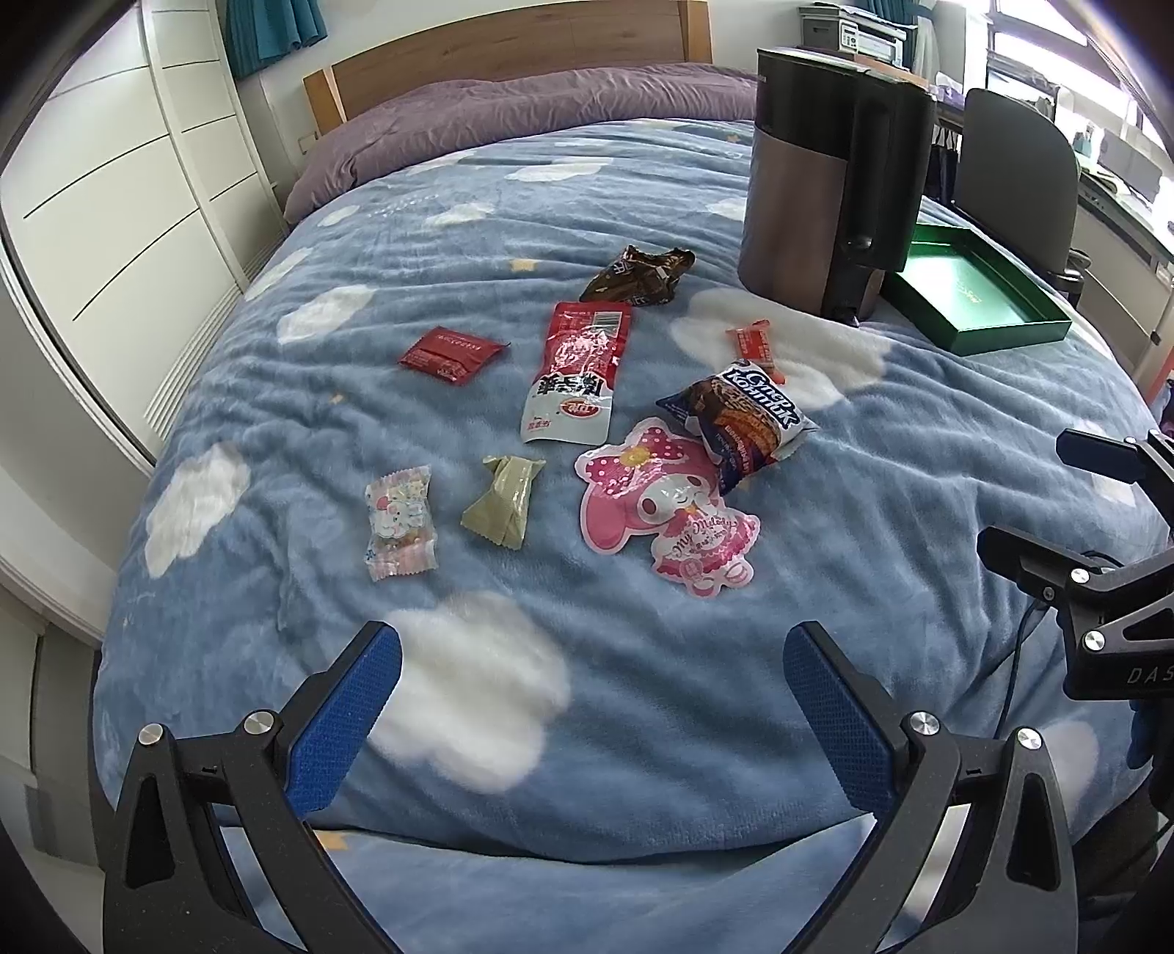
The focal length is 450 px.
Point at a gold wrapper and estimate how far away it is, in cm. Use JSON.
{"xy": [499, 511], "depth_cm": 24.8}
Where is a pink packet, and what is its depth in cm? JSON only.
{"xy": [654, 481], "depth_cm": 25.4}
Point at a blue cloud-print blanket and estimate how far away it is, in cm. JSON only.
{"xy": [577, 707], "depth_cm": 20.0}
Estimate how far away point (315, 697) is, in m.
0.071
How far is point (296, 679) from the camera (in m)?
0.215
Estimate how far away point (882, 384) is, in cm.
27.8
